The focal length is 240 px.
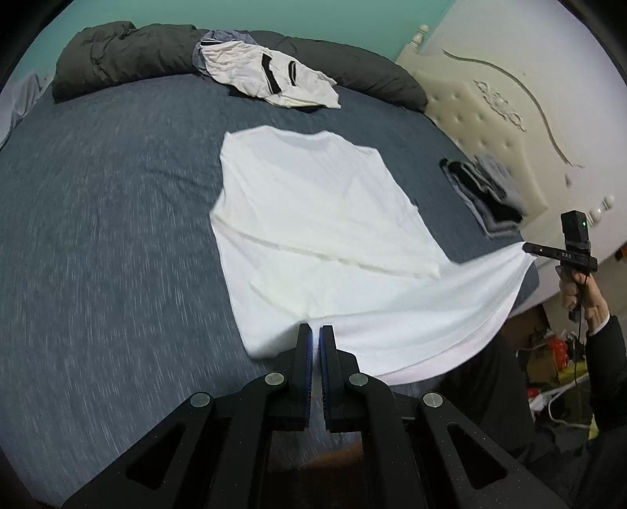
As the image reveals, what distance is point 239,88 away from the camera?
1.754 ft

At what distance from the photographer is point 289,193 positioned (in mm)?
425

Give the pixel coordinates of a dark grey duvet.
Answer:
(129, 51)

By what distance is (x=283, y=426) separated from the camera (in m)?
0.065

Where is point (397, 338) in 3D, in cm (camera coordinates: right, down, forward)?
(5.9, 5.0, 16.2)

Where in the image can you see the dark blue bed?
(98,235)

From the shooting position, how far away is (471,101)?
79.4cm

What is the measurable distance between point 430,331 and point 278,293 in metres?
0.215

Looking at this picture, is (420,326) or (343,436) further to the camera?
(343,436)

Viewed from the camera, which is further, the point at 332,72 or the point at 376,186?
the point at 332,72

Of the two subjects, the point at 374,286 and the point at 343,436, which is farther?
the point at 374,286

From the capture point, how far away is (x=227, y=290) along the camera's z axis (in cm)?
31.0

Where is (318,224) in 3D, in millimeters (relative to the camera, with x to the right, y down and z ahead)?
(7, -79, 424)

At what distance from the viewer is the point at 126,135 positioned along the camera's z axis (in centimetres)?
34.7

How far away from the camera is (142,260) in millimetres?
269

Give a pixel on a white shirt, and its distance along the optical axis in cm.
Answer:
(314, 219), 42.5 cm

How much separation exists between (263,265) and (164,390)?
0.713ft

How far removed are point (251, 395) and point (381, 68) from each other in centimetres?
126.5

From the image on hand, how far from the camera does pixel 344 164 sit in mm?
545

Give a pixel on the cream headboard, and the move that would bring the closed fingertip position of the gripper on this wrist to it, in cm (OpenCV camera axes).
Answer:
[490,114], offset (83.7, -77.4, 61.4)

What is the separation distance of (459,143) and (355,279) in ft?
3.579
